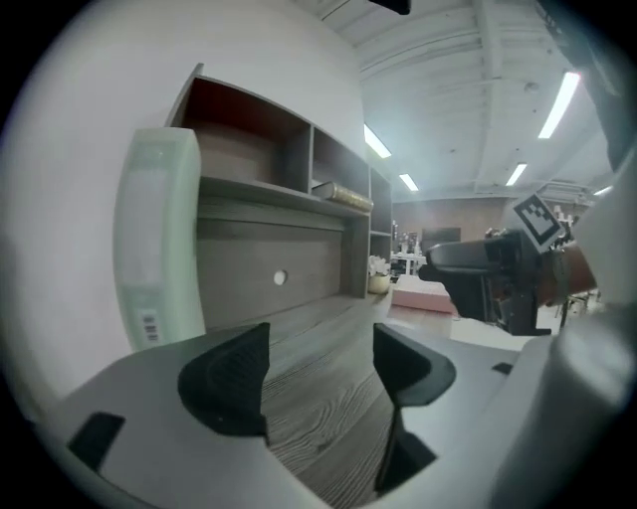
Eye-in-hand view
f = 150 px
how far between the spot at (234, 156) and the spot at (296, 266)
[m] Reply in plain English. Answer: I get 0.38 metres.
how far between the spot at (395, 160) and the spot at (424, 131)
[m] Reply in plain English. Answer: I get 1.04 metres.
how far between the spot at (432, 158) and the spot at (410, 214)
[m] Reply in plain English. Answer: I get 2.16 metres.
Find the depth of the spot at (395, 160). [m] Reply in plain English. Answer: The depth is 2.83 metres.
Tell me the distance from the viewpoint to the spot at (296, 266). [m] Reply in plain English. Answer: Approximately 0.50 metres.
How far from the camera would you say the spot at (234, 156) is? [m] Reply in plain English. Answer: Looks like 0.32 metres.
